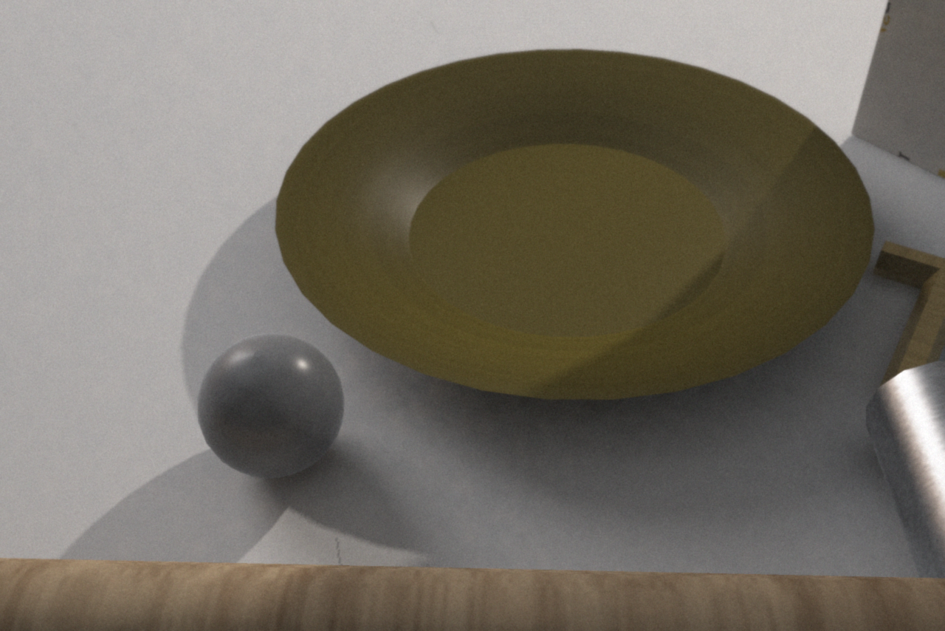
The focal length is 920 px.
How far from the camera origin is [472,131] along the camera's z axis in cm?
28.5

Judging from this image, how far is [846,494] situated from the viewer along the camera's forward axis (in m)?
0.191

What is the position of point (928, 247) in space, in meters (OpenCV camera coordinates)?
(0.123, -0.018, 0.249)

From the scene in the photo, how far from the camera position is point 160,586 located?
15.2 centimetres

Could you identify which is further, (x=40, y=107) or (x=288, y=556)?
(x=40, y=107)

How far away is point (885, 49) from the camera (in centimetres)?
26.8

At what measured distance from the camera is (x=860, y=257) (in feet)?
0.714

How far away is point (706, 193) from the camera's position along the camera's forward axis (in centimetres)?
26.3

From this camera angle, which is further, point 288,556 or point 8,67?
point 8,67

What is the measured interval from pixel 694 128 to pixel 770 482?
0.404 feet

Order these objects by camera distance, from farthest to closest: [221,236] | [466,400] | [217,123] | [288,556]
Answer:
[217,123]
[221,236]
[466,400]
[288,556]

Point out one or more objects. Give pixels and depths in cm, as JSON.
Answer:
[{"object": "plate", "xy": [574, 224], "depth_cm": 25.6}]

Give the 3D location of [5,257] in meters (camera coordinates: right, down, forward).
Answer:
(-0.132, -0.016, 0.260)

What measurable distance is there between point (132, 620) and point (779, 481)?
0.422 feet

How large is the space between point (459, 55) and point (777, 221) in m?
0.148

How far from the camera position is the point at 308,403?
18.3 cm

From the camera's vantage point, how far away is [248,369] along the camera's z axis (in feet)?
0.597

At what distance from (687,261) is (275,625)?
0.144m
